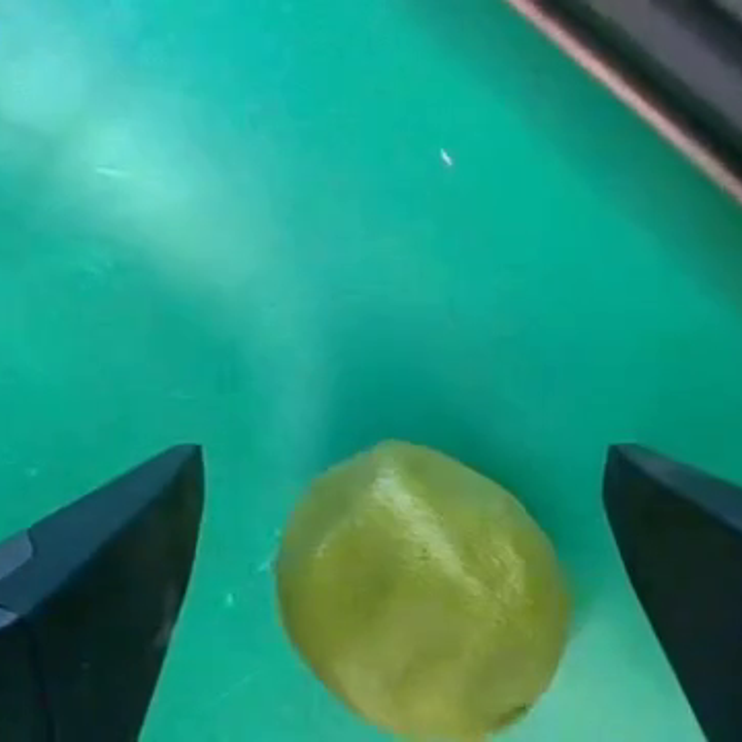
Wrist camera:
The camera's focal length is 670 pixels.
In gripper coordinates, the vertical delta from the gripper's pointing axis to the yellow-green lime at pixel (423, 588) is 1.6 cm down.
